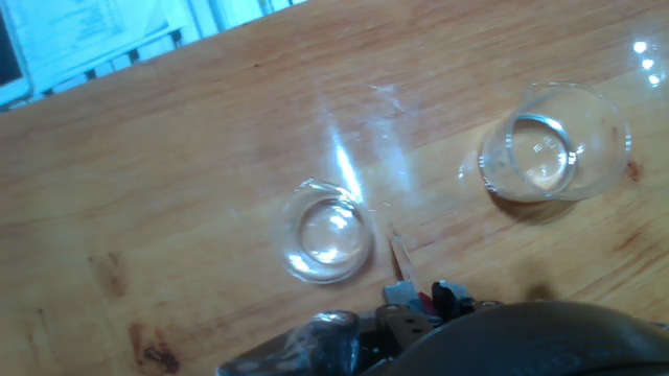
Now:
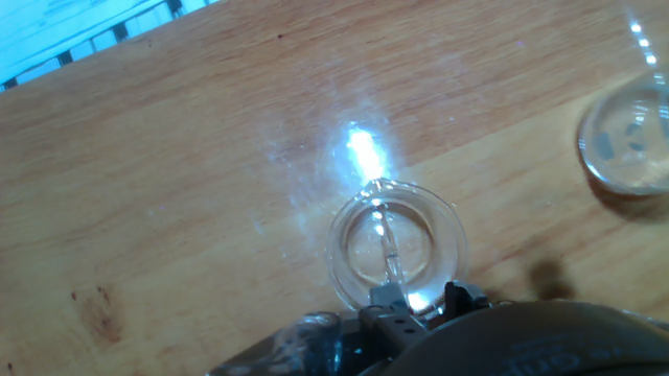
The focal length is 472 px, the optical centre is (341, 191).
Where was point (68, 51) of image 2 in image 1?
[93, 69]
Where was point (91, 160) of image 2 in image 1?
[107, 155]
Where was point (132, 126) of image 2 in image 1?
[140, 131]
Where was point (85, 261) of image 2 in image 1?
[99, 233]
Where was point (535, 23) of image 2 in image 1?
[453, 65]
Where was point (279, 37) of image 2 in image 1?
[256, 66]
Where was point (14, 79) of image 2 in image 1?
[51, 90]
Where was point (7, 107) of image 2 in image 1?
[43, 111]
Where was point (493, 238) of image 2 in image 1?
[412, 229]
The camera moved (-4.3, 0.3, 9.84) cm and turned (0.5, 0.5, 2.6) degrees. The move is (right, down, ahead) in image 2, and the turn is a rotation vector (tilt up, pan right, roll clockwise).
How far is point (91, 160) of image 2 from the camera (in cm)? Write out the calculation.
Same point in image 1: (107, 155)
Lens distortion: small
With the camera's turn undone = (107, 155) rotated by (-0.5, -0.5, -2.6) degrees = (101, 170)
Parallax in x = 101 − 91 = 10 px
Pixels from centre = 101 − 341 = -240 px
Depth = (focal length × move right − pixels from centre × move ahead) ÷ parallax = (472 × (-4.3) − (-240) × 9.84) ÷ 10 = (-2029.6 − (-2361.6)) ÷ 10 = 332 ÷ 10 = 33.2 cm
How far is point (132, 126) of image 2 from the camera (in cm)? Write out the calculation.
Same point in image 1: (140, 131)
Lens distortion: small
With the camera's turn undone = (140, 131) rotated by (-0.5, -0.5, -2.6) degrees = (133, 144)
Parallax in y = 144 − 126 = 18 px
Pixels from centre = 144 − 191 = -47 px
Depth = (focal length × move down − pixels from centre × move ahead) ÷ parallax = (472 × 0.3 − (-47) × 9.84) ÷ 18 = (141.6 − (-462.48)) ÷ 18 = 604.08 ÷ 18 = 33.6 cm
